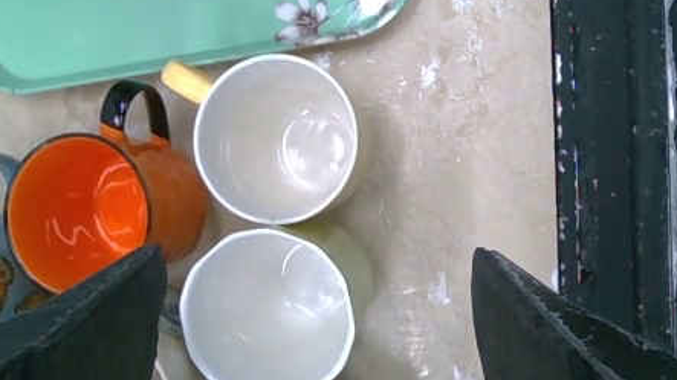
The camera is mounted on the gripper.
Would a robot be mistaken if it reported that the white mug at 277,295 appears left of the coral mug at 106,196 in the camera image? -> Yes
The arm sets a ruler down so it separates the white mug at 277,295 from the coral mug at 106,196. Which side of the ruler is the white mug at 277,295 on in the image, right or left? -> Right
